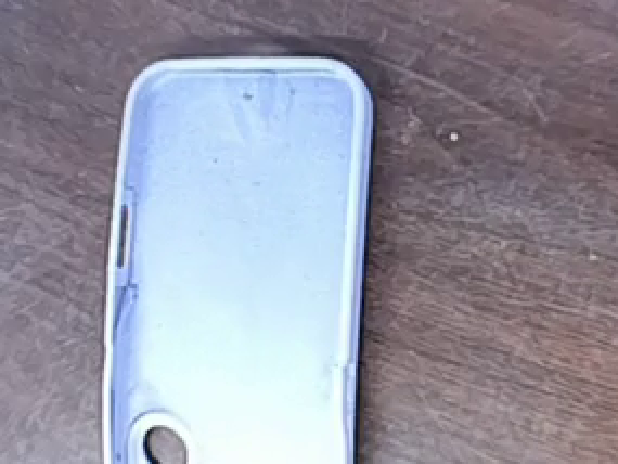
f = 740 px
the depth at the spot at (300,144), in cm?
20.7
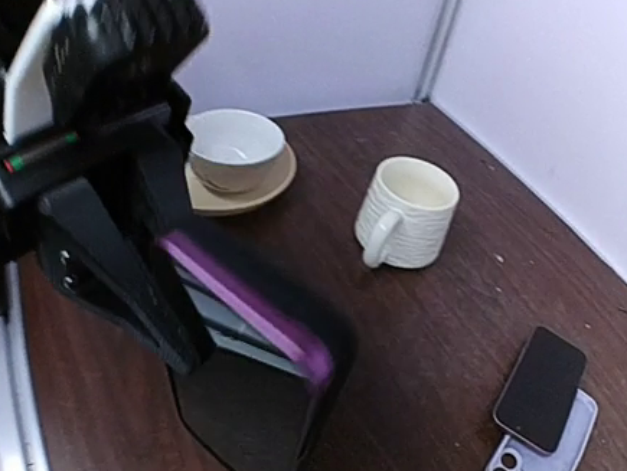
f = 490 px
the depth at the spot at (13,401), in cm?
33.7
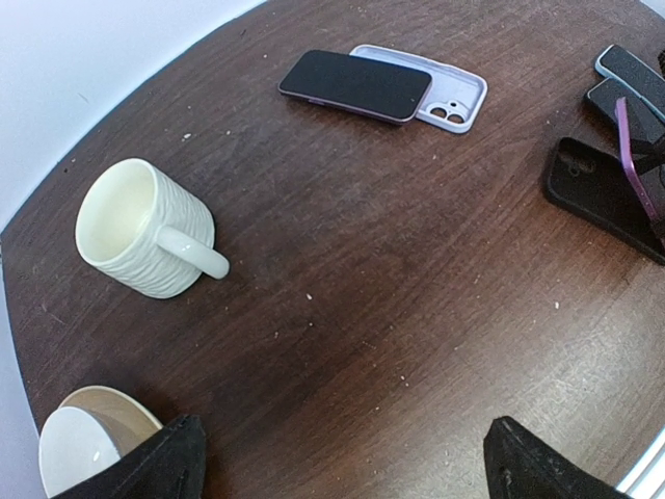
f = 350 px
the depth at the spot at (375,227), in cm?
27.9
